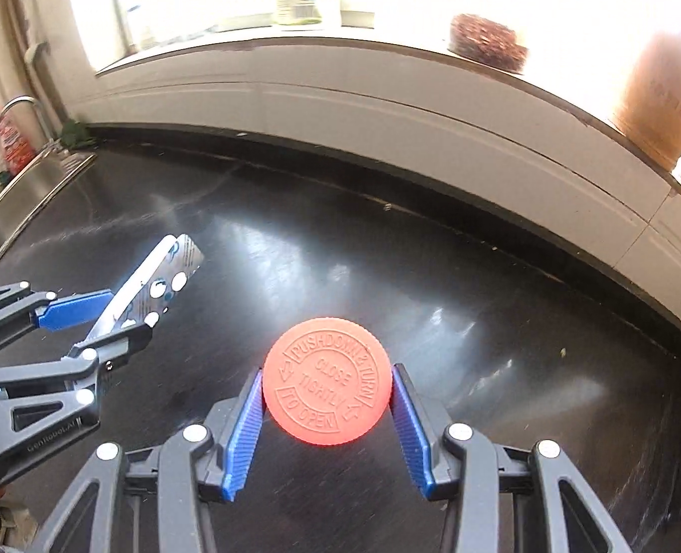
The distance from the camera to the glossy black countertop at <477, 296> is 26.6 centimetres.
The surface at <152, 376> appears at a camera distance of 21.6 centimetres.
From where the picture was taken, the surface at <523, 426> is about 19.4 centimetres away.
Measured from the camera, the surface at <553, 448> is 6.0 centimetres away.
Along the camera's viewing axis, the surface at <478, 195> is 28.9 centimetres out.
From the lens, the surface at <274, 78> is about 28.8 centimetres away.
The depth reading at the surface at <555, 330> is 24.4 centimetres.
